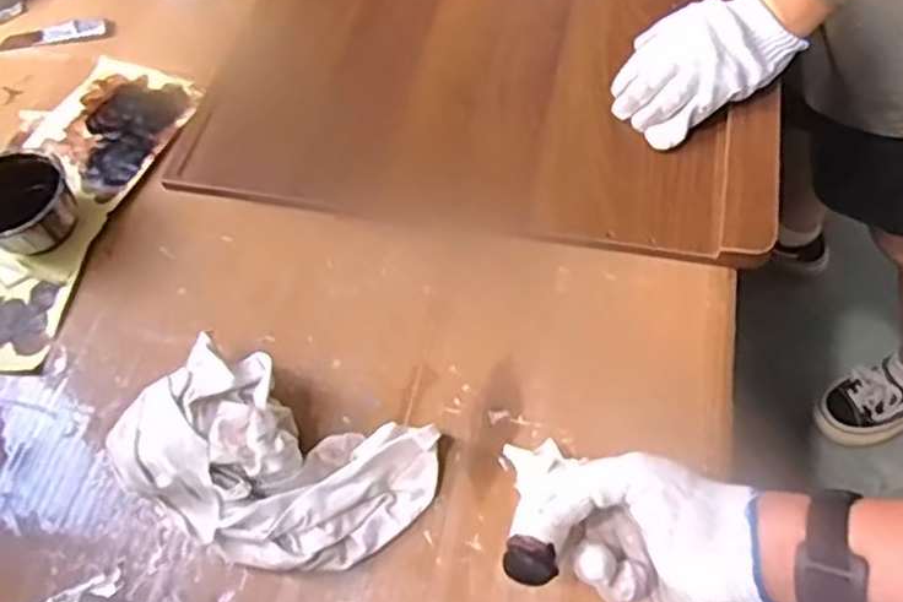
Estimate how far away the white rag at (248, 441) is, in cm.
52.5
